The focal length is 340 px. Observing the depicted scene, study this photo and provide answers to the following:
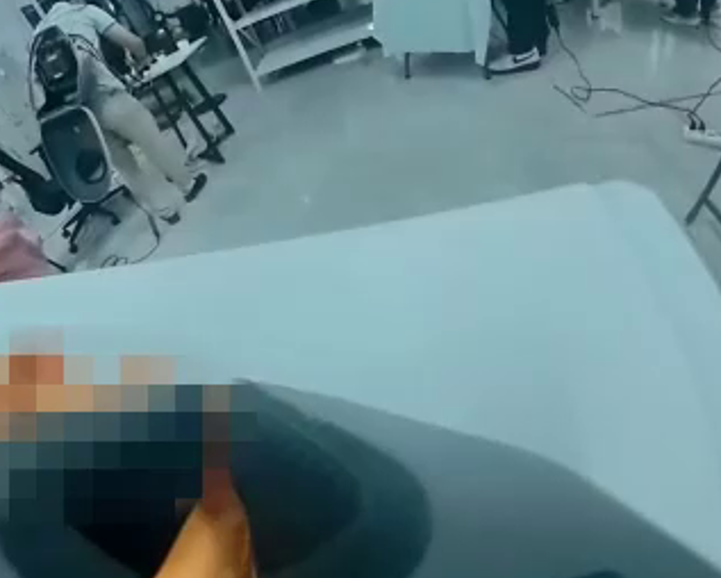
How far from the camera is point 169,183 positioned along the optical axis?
1.741 metres

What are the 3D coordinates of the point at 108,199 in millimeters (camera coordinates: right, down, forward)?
(-1856, -636, 2031)

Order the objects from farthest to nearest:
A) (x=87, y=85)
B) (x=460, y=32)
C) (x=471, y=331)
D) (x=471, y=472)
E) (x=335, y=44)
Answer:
1. (x=335, y=44)
2. (x=460, y=32)
3. (x=87, y=85)
4. (x=471, y=331)
5. (x=471, y=472)

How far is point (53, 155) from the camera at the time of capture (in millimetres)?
1004

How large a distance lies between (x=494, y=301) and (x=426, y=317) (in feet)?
0.127

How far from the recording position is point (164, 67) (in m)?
1.504

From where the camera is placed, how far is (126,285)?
0.905 ft

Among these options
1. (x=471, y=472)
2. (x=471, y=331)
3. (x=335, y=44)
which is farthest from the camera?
(x=335, y=44)

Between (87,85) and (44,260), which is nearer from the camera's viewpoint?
(87,85)

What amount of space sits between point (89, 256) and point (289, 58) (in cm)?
241.7

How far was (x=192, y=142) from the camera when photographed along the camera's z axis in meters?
2.254

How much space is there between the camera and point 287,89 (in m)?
2.549

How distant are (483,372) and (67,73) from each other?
174.8 cm

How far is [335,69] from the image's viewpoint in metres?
2.553

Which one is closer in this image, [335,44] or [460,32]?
[460,32]

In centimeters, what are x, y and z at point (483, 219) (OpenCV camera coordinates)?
(8.3, -4.3, 23.9)

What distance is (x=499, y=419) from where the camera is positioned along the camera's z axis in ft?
0.551

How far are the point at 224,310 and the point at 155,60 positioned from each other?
242.4 centimetres

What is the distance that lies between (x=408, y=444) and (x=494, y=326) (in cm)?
7.4

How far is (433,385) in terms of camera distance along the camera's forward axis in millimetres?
184

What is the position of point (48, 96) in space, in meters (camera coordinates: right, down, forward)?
(-1.300, -0.823, 0.909)

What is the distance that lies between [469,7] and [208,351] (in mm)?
2052

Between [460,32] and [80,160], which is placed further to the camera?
[460,32]
